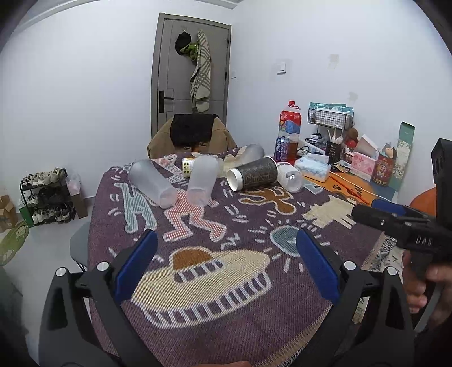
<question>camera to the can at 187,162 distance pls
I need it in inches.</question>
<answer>~21.2 in.</answer>
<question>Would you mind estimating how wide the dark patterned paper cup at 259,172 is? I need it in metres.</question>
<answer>~0.069 m.</answer>
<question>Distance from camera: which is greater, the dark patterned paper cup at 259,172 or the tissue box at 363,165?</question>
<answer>The tissue box.</answer>
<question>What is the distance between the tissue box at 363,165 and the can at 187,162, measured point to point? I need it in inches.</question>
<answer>~32.7 in.</answer>
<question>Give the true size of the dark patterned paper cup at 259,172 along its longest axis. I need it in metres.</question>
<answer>~0.152 m.</answer>
